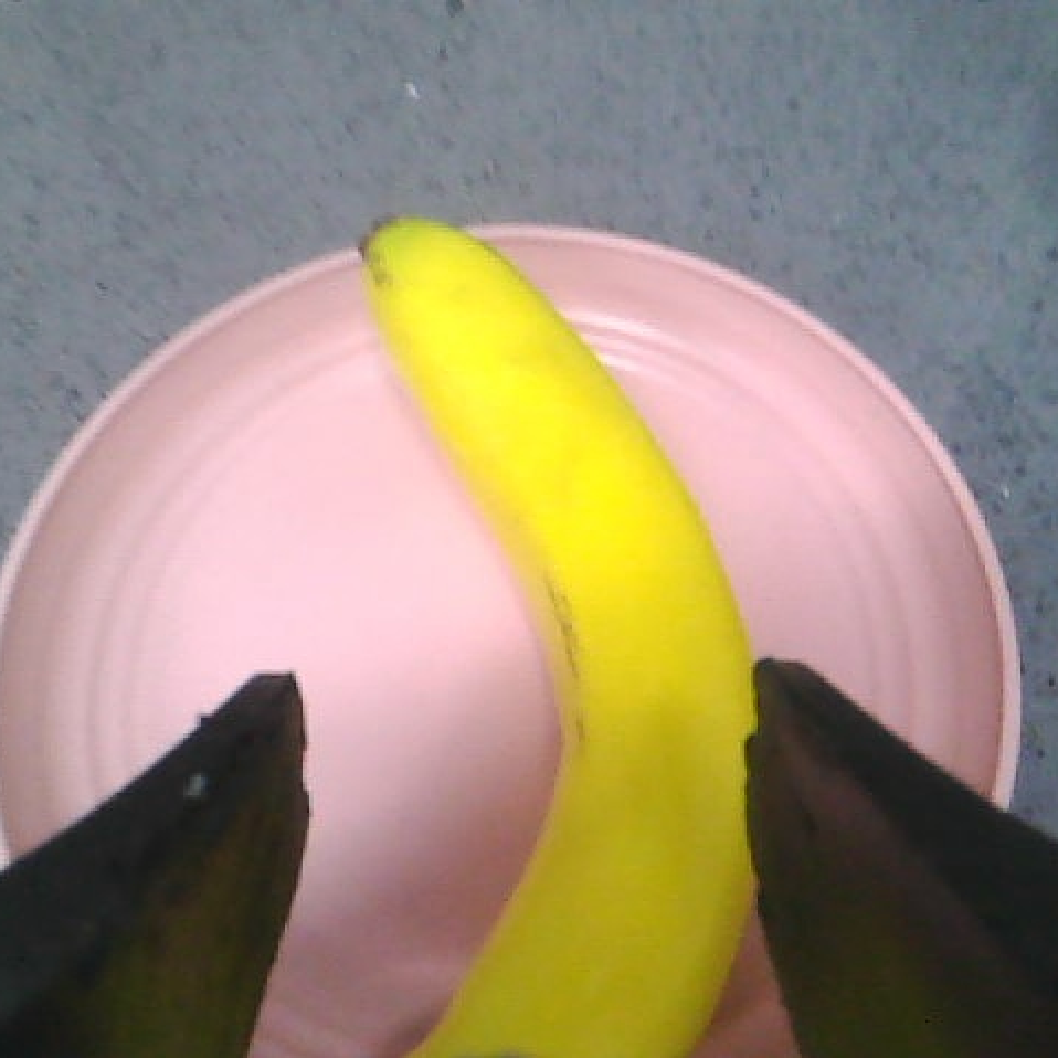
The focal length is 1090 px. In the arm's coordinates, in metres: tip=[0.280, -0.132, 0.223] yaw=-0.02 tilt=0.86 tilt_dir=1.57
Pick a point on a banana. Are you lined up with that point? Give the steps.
Banana: pixel (604, 959)
Going straight down, the gripper lands at: (507, 897)
Gap right in the picture ≈ 0.014 m
Gap up in the picture ≈ -0.010 m
Picture right, in the arm's axes = (cos(yaw), sin(yaw)) = (cos(-0.02), sin(-0.02)) = (1.000, -0.020)
Picture up, in the arm's axes = (-sin(yaw), cos(yaw)) = (0.020, 1.000)
Move = gap right × picture right + gap up × picture up = 0.014 × (1.000, -0.020) + (-0.010) × (0.020, 1.000) = (0.014, -0.010) m
New position = tip + move = (0.280, -0.132) + (0.014, -0.010) = (0.294, -0.142) m
Length of the move = √(0.014² + (-0.010)²) = 0.017 m
Lined up (within 0.02 m)? 0.017 < 0.02, so yes
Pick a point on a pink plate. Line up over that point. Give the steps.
Pink plate: pixel (257, 509)
Going straight down, the gripper lands at: (507, 897)
Gap right in the picture ≈ -0.061 m
Gap up in the picture ≈ 0.089 m
Picture right, in the arm's axes = (cos(yaw), sin(yaw)) = (cos(-0.02), sin(-0.02)) = (1.000, -0.020)
Picture up, in the arm's axes = (-sin(yaw), cos(yaw)) = (0.020, 1.000)
Move = gap right × picture right + gap up × picture up = -0.061 × (1.000, -0.020) + 0.089 × (0.020, 1.000) = (-0.059, 0.090) m
New position = tip + move = (0.280, -0.132) + (-0.059, 0.090) = (0.221, -0.042) m
Length of the move = √((-0.059)² + 0.090²) = 0.108 m
Lined up before the move (within 0.02 m)? 0.108 ≥ 0.02, so no
